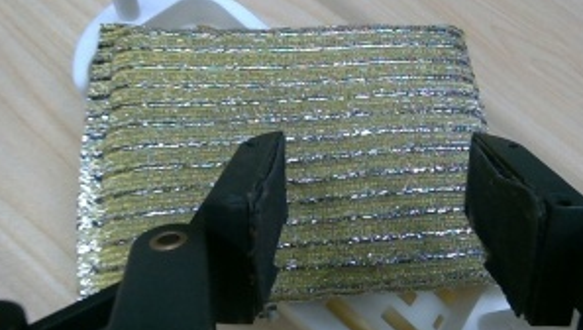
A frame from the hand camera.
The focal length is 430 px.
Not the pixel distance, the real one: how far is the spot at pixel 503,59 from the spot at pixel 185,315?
200 mm
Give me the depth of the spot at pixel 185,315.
54 mm
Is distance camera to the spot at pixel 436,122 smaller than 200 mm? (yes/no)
Yes
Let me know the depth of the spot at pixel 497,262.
82 mm
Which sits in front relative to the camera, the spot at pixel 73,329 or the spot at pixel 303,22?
The spot at pixel 73,329
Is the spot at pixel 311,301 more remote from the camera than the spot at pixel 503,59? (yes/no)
No
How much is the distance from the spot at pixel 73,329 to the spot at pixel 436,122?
106 mm
